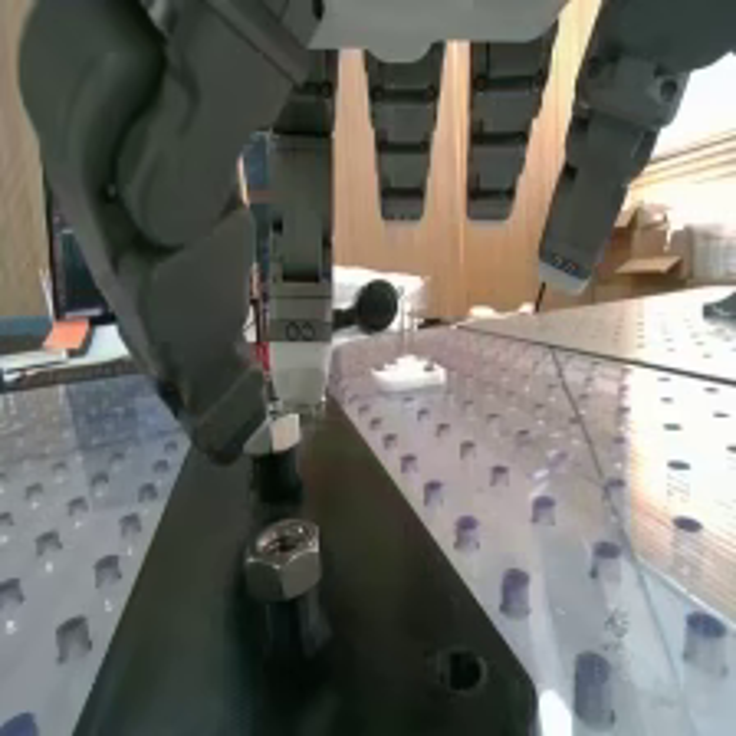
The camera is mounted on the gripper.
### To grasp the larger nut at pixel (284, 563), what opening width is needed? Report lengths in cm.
1.3 cm

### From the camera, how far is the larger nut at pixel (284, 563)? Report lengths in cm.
7.7 cm

